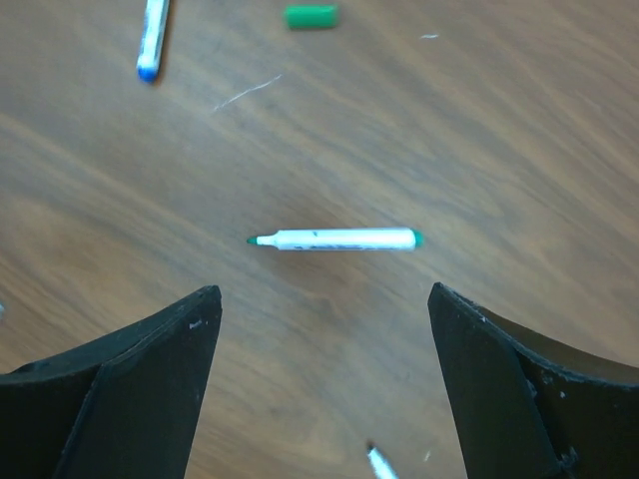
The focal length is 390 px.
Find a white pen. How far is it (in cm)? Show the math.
Location: (366, 239)
Edge pixels: (247, 240), (422, 238)
Apparent size = sqrt((422 - 247)^2 + (240 - 238)^2) = 175 px
True size ≈ 11.4 cm
Depth = focal length * true size / apparent size = 390 * 11.4 / 175 = 25.4 cm
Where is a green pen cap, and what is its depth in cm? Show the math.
Location: (298, 15)
Edge pixels: (284, 17), (337, 16)
Apparent size = sqrt((337 - 284)^2 + (17 - 16)^2) = 53 px
True size ≈ 3.3 cm
Depth = focal length * true size / apparent size = 390 * 3.3 / 53 = 24.3 cm
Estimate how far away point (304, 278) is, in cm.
26.1
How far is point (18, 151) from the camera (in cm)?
25.1
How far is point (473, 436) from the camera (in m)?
0.106
